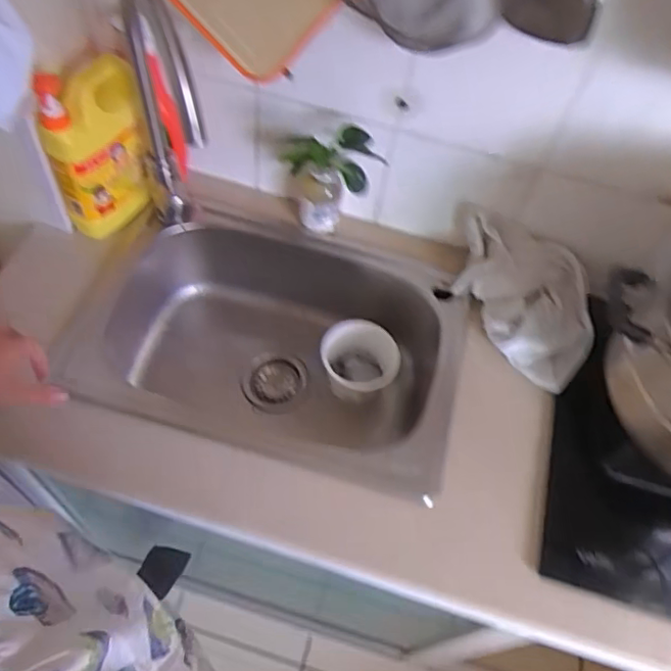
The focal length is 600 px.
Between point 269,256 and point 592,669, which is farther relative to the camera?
point 592,669

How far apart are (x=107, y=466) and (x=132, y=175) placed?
0.414 metres

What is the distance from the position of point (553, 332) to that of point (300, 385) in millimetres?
407

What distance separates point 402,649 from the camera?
4.396 ft

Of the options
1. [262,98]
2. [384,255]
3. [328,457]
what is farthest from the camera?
[384,255]

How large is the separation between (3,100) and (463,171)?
558 mm

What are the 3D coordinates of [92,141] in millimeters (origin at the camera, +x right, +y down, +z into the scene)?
(-313, -250, 776)

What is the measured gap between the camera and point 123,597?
377 millimetres

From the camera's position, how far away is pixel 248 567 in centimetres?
141.8

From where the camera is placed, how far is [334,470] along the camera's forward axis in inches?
29.48

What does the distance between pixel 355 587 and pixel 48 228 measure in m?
1.025

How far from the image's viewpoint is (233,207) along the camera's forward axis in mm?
951

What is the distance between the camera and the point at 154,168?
85.2 cm

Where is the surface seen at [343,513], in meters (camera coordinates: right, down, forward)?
(0.010, 0.214, 0.727)

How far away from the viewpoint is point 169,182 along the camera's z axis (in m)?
0.849

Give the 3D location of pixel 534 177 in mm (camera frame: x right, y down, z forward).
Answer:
(270, -214, 818)

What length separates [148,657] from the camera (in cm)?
38.3

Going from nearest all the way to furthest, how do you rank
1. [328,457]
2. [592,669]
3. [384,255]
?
[328,457] → [384,255] → [592,669]

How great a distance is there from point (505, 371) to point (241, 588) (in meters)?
0.891

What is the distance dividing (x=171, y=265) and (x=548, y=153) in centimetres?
60.1

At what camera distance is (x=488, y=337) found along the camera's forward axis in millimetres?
863

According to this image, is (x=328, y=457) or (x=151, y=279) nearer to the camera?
(x=328, y=457)

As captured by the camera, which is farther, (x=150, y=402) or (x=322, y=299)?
(x=322, y=299)
